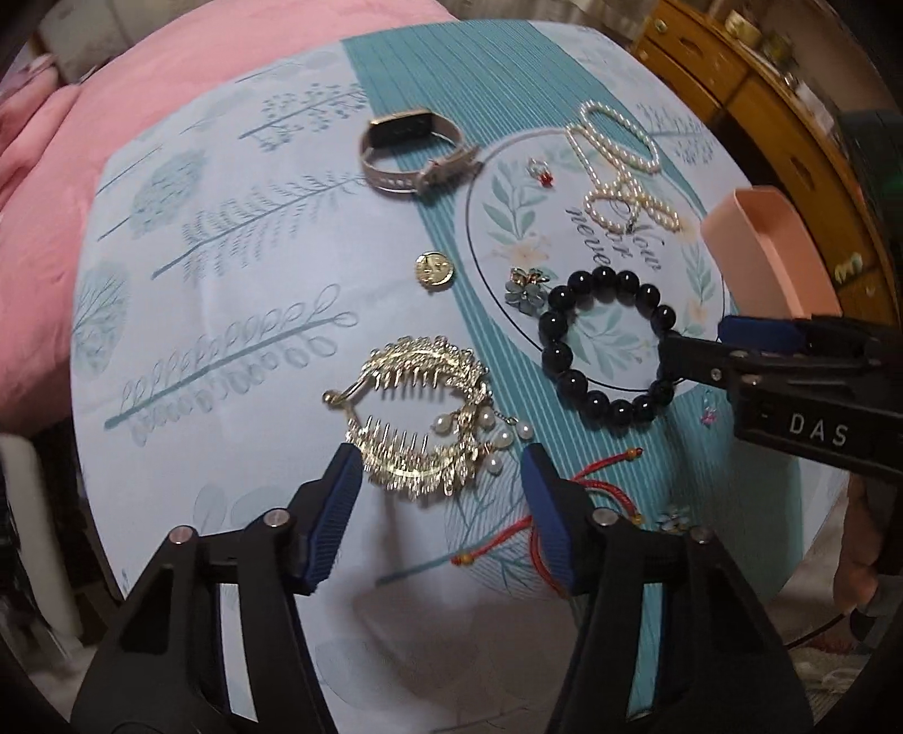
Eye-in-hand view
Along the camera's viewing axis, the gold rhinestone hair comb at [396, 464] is 15.4 centimeters out.
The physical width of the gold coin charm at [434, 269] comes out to 2.0 centimeters.
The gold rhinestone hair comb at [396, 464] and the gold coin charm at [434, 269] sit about 9.9 centimeters from each other.
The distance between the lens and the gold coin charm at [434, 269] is 17.5 centimeters.
